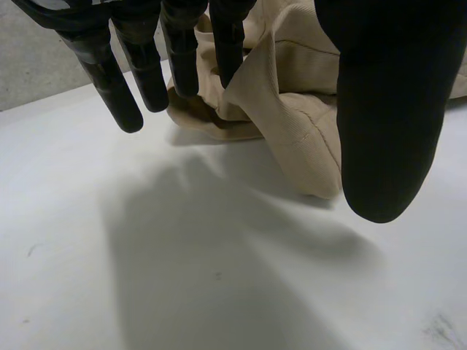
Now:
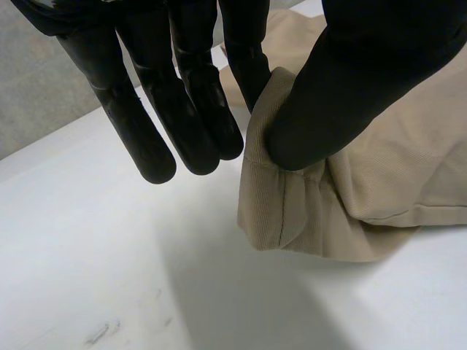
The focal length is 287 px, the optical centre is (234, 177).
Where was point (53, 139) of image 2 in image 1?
out of view
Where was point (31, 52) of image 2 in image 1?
out of view
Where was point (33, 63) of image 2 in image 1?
out of view
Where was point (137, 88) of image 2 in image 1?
[24, 105]
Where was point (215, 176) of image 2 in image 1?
[7, 228]
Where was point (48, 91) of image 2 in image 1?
out of view
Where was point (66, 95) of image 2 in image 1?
out of view
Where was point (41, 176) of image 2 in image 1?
out of view
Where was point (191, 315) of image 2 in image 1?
out of view
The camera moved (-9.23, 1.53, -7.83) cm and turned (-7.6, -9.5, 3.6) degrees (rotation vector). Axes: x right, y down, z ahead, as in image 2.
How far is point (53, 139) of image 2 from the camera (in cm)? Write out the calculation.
In image 1: out of view, so can't triangulate
Depth by eye ≈ 58.7 cm
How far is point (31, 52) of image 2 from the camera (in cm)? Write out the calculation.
In image 1: out of view, so can't triangulate
Depth by eye ≈ 55.9 cm
